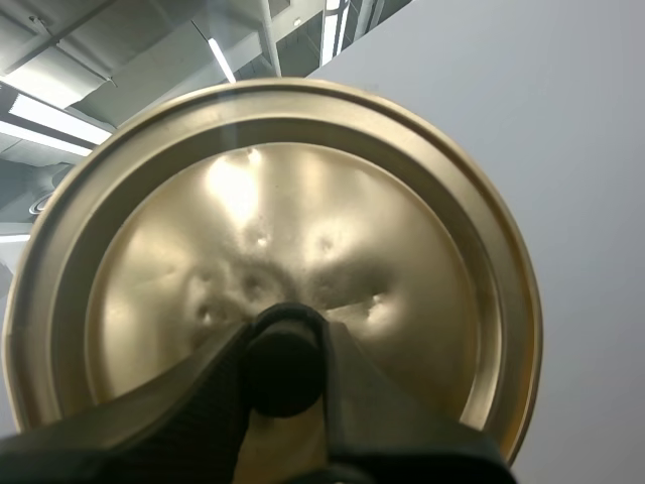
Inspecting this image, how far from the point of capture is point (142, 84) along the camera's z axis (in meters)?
2.701

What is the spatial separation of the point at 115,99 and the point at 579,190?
123.63 inches

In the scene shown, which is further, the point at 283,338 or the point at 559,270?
the point at 559,270

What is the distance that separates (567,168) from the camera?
1.268 ft

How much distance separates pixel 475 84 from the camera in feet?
1.315

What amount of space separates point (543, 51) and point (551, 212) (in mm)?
164

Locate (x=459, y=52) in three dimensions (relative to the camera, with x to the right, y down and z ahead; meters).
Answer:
(0.134, -0.194, 0.403)

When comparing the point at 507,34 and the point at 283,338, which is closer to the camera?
the point at 283,338

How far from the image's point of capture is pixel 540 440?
380 millimetres

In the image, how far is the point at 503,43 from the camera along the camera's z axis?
0.399 meters

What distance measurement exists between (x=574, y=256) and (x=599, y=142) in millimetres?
115

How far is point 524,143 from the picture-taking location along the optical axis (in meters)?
0.393

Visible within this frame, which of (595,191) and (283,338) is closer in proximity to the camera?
(283,338)

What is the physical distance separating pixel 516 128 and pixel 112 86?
3.041 meters

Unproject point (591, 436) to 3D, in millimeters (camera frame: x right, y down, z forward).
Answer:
(256, 192, 379)

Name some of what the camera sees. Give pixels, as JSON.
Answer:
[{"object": "gold lid", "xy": [272, 262]}]

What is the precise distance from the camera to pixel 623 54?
38.2cm

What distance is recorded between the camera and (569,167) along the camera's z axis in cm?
38.6
